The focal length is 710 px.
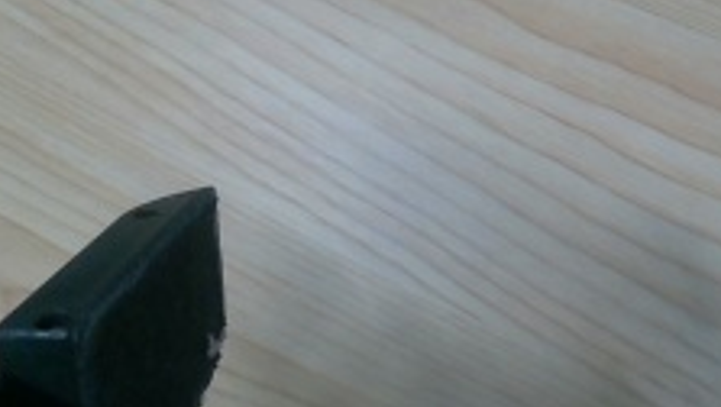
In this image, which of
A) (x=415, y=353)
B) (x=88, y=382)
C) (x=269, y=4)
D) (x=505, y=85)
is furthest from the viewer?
(x=269, y=4)

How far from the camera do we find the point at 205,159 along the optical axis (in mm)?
153

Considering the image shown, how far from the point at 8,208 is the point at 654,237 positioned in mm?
132

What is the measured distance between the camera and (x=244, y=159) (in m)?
0.152

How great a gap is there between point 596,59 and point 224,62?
8.5cm

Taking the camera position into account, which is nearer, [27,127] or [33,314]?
[33,314]

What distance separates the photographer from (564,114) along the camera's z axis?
0.486ft

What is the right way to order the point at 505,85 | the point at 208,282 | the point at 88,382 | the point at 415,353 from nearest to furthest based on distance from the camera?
the point at 88,382, the point at 208,282, the point at 415,353, the point at 505,85

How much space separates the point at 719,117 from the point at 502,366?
0.072m

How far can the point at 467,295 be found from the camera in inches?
5.18

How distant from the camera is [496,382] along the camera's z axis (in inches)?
4.85

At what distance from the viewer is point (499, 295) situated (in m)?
0.131

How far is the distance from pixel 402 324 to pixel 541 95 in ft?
0.196

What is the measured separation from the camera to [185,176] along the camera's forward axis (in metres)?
0.152

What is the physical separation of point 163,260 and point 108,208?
0.246 ft

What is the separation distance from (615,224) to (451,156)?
3.6 centimetres

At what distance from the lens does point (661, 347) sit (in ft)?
0.401

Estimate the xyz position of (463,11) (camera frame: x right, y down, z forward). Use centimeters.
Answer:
(2.5, -4.6, 16.6)

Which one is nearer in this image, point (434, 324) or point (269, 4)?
point (434, 324)

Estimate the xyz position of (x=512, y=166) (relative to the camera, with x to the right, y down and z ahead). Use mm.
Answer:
(32, -8, 144)

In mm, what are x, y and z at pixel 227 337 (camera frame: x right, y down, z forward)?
(-24, 25, 133)

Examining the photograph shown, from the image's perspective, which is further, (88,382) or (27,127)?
(27,127)

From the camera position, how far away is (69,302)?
0.070m
